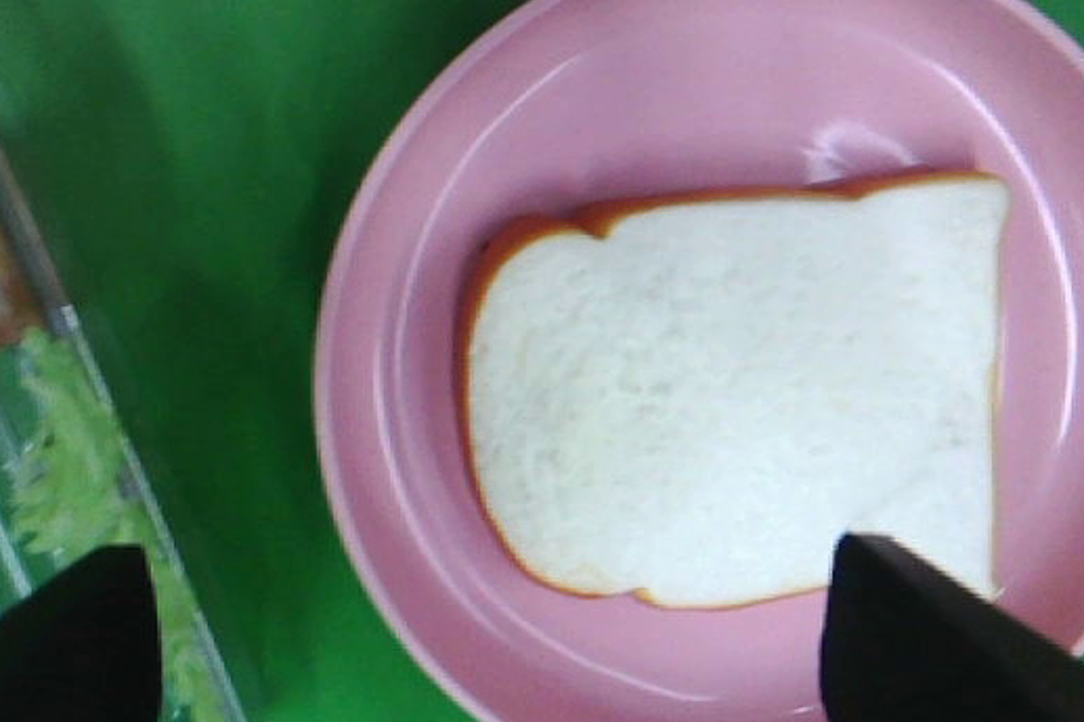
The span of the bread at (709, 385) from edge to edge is thirteen centimetres.
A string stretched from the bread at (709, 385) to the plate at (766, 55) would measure eight centimetres.
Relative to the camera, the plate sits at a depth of twenty-five centimetres.
